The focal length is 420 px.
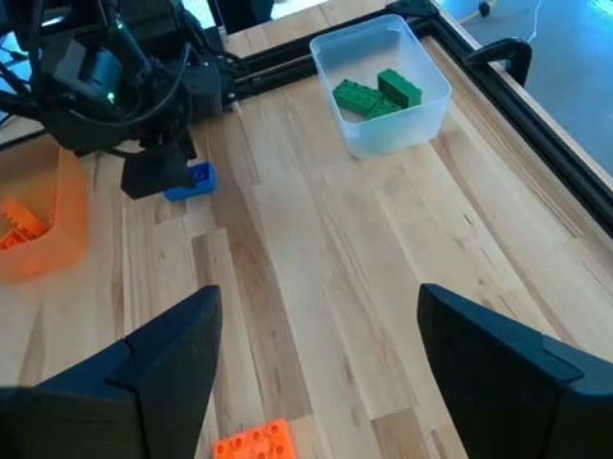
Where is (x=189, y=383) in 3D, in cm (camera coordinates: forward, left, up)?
(8.0, 2.3, -3.0)

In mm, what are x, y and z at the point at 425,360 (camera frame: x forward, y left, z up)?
(378, -107, -118)

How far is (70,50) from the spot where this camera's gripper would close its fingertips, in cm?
29.9

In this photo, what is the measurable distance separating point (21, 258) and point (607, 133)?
189.4cm

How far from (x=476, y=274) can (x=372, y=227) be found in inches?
4.57

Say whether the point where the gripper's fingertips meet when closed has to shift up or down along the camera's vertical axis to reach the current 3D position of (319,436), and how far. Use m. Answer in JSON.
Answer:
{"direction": "down", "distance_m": 0.160}

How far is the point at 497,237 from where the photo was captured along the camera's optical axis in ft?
1.421

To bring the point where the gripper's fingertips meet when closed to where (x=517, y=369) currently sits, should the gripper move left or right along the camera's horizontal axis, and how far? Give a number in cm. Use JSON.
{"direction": "right", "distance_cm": 2.9}

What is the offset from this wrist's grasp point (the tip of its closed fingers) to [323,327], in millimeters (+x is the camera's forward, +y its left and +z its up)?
(300, -12, -77)

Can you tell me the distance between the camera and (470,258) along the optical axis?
1.395 feet

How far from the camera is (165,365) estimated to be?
0.068m

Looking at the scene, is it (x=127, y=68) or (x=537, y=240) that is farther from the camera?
(x=537, y=240)

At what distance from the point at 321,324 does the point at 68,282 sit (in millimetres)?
316

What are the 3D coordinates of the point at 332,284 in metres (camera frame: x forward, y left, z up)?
(0.433, -0.027, -0.058)

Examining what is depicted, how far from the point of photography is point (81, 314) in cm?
46.1

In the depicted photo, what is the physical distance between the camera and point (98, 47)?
12.45 inches

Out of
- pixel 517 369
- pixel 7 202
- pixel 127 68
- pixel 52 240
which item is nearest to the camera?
pixel 517 369

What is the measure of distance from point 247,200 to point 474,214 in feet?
0.857

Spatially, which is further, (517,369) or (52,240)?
(52,240)

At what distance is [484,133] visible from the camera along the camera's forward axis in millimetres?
510

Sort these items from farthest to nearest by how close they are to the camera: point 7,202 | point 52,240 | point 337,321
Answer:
point 7,202
point 52,240
point 337,321

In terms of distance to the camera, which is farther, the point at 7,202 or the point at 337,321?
the point at 7,202

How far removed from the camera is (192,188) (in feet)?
1.701

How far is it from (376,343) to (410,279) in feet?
0.246

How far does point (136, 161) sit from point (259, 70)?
32.2cm

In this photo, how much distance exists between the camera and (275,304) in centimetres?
43.1

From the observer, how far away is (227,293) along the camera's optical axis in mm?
447
